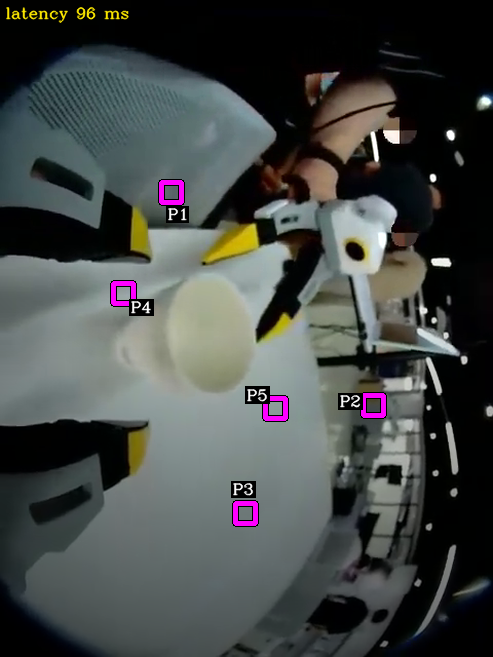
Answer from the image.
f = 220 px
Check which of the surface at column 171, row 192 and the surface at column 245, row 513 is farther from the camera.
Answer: The surface at column 245, row 513.
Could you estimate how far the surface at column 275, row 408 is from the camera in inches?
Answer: 15.1 inches.
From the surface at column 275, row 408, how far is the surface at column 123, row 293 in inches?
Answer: 12.4 inches.
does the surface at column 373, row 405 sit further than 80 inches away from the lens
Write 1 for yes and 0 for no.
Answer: 1
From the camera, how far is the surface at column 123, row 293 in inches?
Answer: 7.3 inches.
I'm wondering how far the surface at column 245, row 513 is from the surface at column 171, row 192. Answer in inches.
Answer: 19.1 inches.
